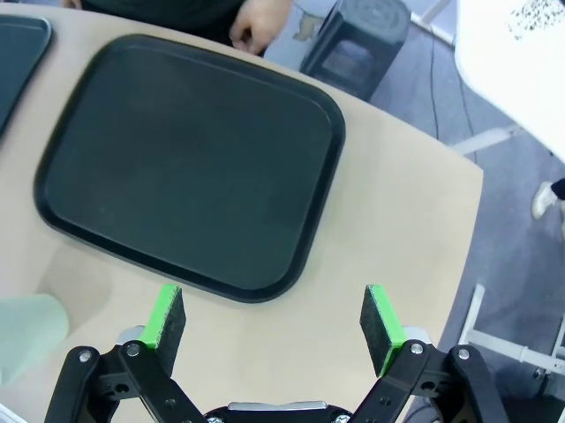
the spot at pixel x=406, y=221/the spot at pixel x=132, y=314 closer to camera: the spot at pixel x=132, y=314
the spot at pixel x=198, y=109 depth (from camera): 35 centimetres
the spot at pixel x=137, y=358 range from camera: 8 centimetres
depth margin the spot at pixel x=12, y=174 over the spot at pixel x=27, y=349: 10 centimetres
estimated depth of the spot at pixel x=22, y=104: 32 centimetres
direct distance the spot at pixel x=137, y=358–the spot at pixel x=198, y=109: 32 centimetres
